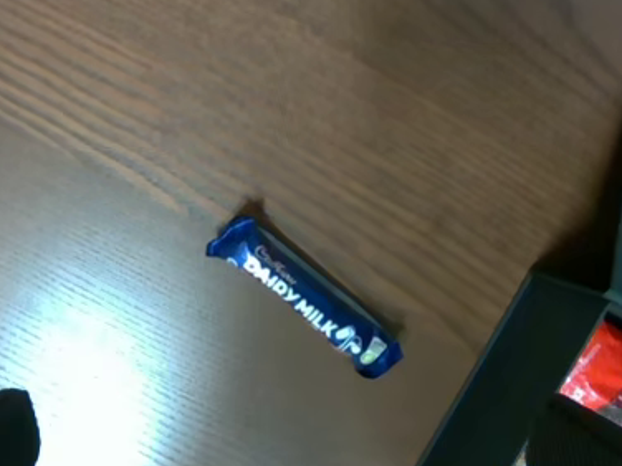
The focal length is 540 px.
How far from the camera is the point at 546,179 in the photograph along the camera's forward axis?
1.244 ft

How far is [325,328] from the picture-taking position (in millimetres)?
345

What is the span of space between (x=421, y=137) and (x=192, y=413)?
0.804ft

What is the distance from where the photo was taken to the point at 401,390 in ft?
1.263

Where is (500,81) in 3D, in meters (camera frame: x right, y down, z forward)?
(0.126, -0.102, 0.367)

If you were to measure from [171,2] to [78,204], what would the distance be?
0.142 m

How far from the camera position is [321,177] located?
360 mm

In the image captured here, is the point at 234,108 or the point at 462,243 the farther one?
the point at 462,243

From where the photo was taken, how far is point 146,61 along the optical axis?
0.337 metres

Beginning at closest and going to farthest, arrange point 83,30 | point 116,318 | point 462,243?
point 83,30 < point 116,318 < point 462,243

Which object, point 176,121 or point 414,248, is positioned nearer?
point 176,121

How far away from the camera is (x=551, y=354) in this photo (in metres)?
0.325

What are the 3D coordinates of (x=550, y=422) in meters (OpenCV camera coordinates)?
(0.039, 0.031, 0.091)

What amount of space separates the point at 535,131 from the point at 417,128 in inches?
3.22

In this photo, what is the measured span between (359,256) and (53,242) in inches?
8.02

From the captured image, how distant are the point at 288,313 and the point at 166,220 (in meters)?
0.103

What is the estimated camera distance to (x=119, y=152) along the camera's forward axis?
34.2 centimetres

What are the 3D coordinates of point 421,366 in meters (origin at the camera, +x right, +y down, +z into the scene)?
(0.077, 0.094, 0.384)

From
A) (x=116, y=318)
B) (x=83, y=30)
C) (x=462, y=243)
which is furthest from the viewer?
(x=462, y=243)

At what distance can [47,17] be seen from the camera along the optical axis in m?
0.326

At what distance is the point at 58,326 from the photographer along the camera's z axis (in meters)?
0.350

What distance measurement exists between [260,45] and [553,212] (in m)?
0.230
